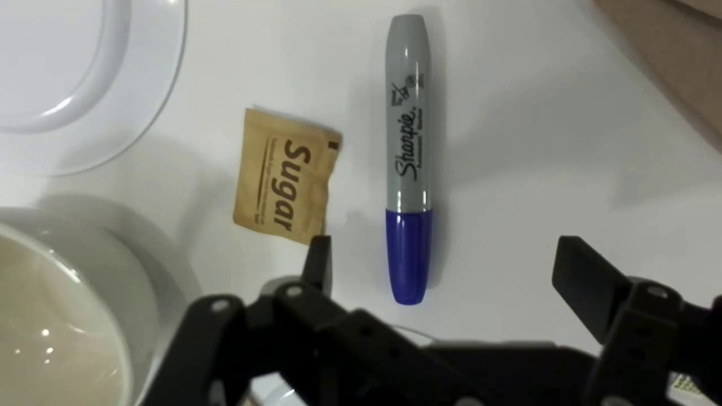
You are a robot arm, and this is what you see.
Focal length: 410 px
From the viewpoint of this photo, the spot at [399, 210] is 0.18 m away.
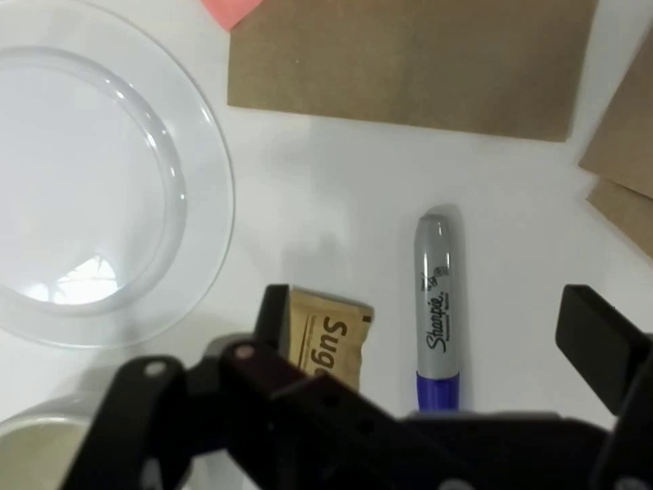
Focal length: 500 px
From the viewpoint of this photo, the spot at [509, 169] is 0.24 m away.
